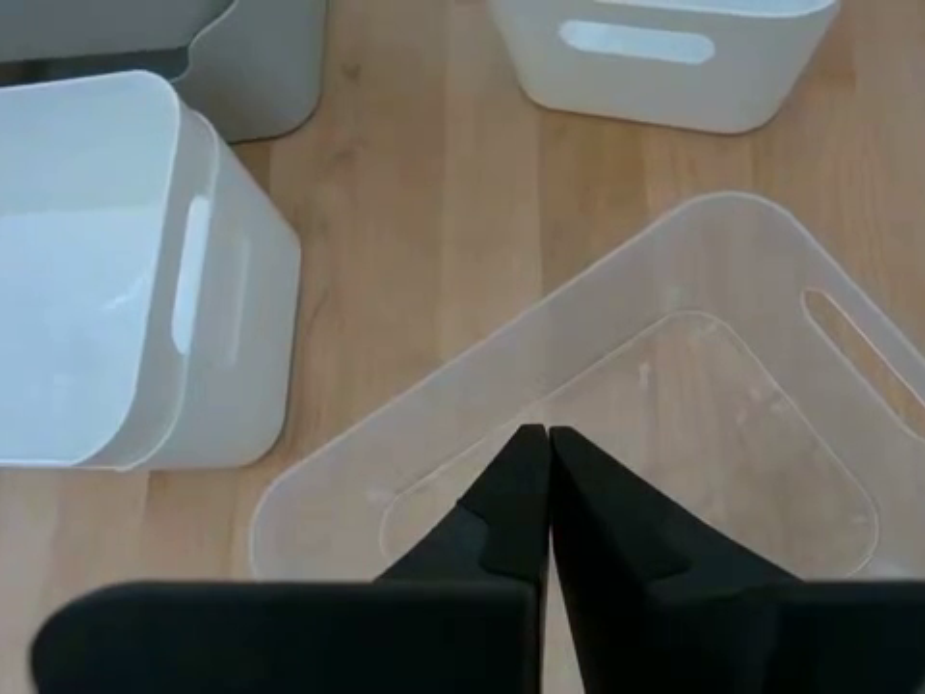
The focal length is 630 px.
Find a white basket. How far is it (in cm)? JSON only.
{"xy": [685, 64], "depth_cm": 23.9}
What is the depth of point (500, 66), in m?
0.314
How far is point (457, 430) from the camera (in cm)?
27.3
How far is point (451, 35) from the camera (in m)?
0.324
